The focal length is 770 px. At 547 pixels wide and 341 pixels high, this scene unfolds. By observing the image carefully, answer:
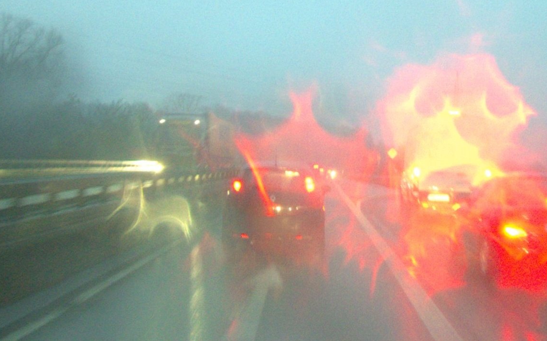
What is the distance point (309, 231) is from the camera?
36.2 feet

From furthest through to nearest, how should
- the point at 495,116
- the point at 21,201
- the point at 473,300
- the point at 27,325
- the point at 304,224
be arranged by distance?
the point at 495,116
the point at 304,224
the point at 21,201
the point at 473,300
the point at 27,325

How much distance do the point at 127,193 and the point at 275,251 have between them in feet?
16.9

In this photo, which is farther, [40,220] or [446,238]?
[446,238]

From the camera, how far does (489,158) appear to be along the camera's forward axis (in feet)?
61.3

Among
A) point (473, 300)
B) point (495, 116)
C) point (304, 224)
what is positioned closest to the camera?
point (473, 300)

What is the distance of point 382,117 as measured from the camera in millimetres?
59114

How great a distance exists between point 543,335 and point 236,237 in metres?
4.45

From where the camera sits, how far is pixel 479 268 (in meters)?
8.94

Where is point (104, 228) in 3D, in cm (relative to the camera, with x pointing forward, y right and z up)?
(1354, -291, -96)

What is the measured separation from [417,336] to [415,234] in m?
12.0

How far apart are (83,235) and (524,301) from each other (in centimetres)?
689

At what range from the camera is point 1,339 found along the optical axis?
21.0 feet

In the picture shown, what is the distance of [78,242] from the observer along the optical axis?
12.2 meters

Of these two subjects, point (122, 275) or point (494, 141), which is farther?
point (494, 141)

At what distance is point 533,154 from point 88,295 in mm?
5233

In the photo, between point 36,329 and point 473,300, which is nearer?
point 36,329

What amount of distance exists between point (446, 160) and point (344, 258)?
8379 millimetres

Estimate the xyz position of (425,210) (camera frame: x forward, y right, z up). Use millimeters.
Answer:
(18723, 3729, -937)

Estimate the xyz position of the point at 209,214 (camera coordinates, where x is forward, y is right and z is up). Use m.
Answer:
(11.15, -0.92, -0.60)

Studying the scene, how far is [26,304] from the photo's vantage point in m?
7.94

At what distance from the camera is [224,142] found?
36.3ft

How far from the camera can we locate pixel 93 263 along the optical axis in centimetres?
1035
